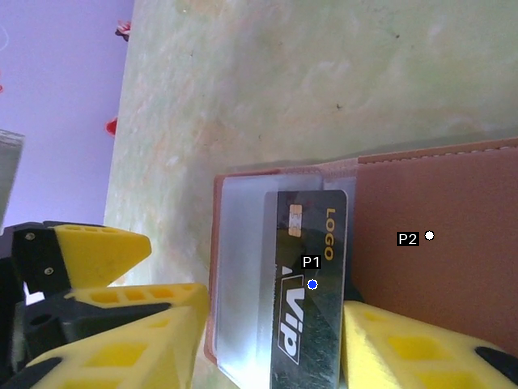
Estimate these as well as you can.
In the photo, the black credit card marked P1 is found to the right of the gripper.
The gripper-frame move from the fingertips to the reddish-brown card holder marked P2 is 4.4 centimetres right, 2.6 centimetres up and 0.4 centimetres forward.
